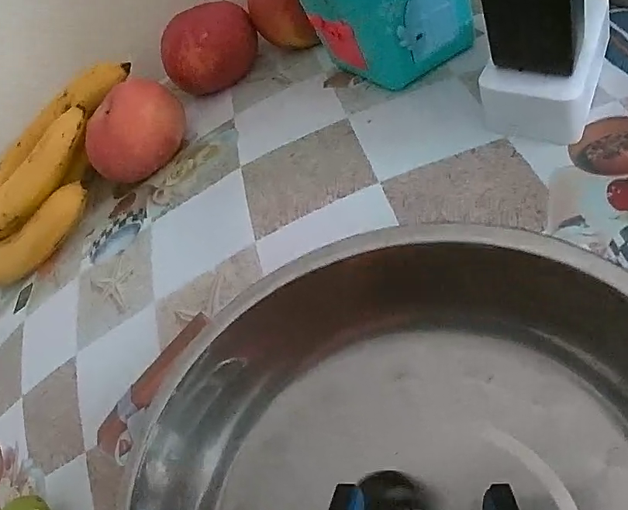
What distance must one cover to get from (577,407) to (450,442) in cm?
4.7

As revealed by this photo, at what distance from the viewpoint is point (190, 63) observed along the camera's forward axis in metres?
0.32

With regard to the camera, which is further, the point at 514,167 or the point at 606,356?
the point at 514,167

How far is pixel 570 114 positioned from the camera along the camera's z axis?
187 millimetres

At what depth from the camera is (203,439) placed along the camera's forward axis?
179 millimetres

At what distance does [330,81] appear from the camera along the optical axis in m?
0.30

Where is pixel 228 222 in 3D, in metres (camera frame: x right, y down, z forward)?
(-0.047, -0.019, 0.258)

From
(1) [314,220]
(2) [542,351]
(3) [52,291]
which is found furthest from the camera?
(3) [52,291]

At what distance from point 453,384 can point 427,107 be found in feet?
0.51

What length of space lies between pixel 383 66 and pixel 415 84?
0.077 feet

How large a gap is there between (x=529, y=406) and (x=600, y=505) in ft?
0.14

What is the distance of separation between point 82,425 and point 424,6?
28.9 cm

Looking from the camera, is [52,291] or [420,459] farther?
[52,291]

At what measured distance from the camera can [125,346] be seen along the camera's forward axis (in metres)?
0.25

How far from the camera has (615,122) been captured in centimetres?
19.7

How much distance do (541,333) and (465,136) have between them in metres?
0.12

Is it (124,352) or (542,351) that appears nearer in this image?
(542,351)

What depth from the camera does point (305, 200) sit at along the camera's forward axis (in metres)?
0.24

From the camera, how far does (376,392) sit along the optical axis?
17.3 cm

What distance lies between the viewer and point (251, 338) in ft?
0.59

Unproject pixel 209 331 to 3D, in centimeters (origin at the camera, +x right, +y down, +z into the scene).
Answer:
(-4.1, 2.8, 18.0)

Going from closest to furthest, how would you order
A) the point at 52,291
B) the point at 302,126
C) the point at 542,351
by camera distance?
the point at 542,351 → the point at 302,126 → the point at 52,291

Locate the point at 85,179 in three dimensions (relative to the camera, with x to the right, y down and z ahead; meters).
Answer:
(-0.187, -0.071, 0.357)
